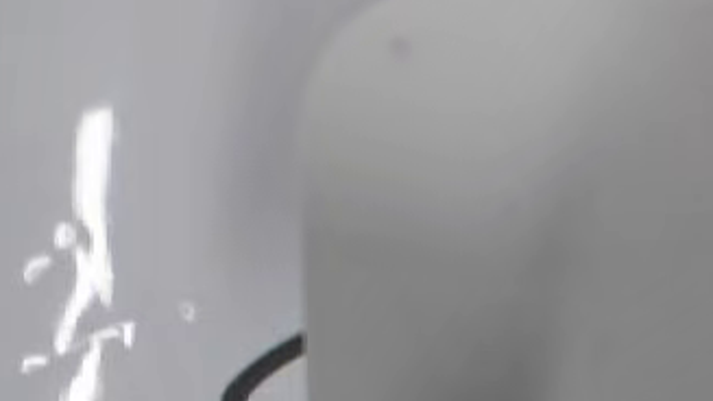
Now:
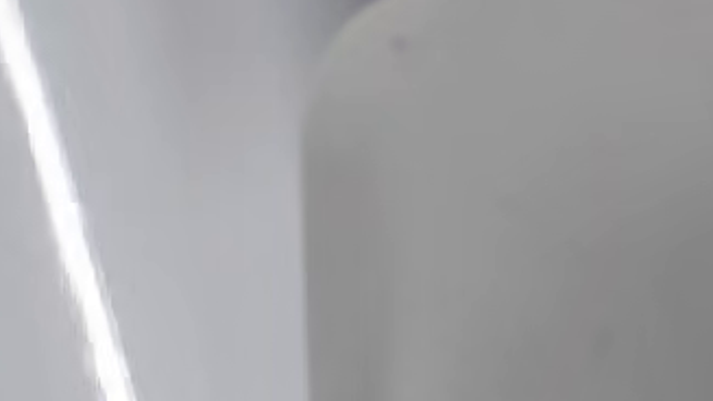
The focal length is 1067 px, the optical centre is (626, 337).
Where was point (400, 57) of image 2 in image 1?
moved
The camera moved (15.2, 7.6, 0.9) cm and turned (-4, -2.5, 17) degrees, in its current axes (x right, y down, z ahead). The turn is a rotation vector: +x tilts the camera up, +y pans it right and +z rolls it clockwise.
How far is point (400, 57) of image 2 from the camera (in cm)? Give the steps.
In image 1: it moved, so can't triangulate
Depth ≈ 9.2 cm
